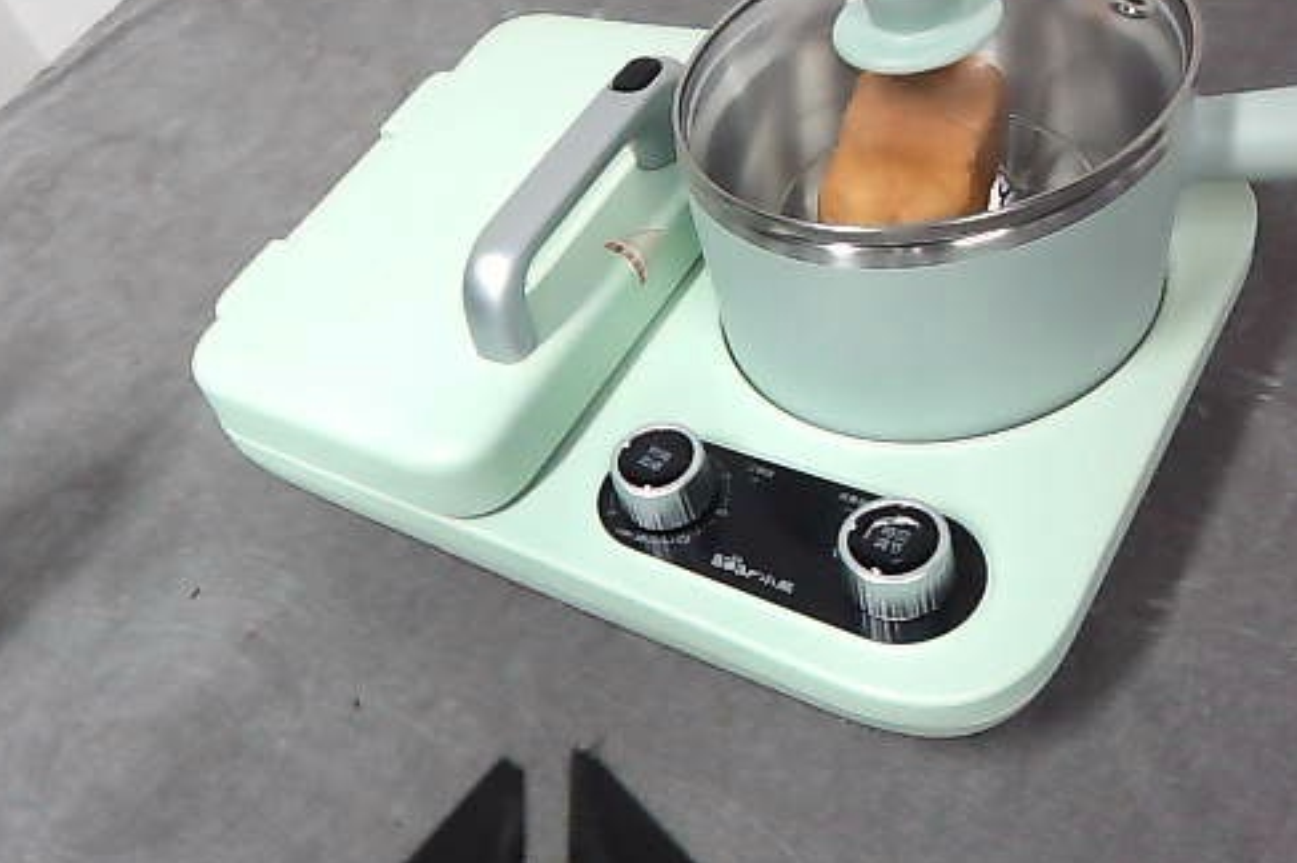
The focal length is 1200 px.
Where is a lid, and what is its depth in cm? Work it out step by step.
Location: (1095, 35)
Edge pixels: (680, 91), (1189, 91)
Size in pixels = 1189 - 680 = 509 px
Actual size ≈ 15.1 cm
Distance from the camera = focal length · actual size / size in pixels = 1200 · 15.1 / 509 = 35.6 cm
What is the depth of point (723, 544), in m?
0.401
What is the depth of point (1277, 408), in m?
0.435
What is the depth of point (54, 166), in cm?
81.5
